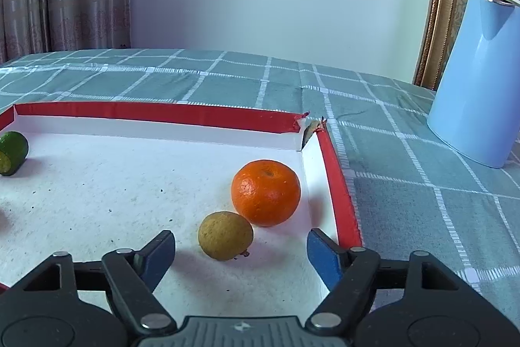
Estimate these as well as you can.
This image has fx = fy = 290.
Which is farther away in this picture, the red-rimmed box or the small tan round fruit? The red-rimmed box.
Ignore everything else; how wide is the small tan round fruit? No need to be exact. Say it as you would aloud. Three centimetres.
Any idea how far the red-rimmed box at [152, 111] is from the small tan round fruit at [225, 235]? No need to be exact. Say it as you would aloud. Fifteen centimetres.
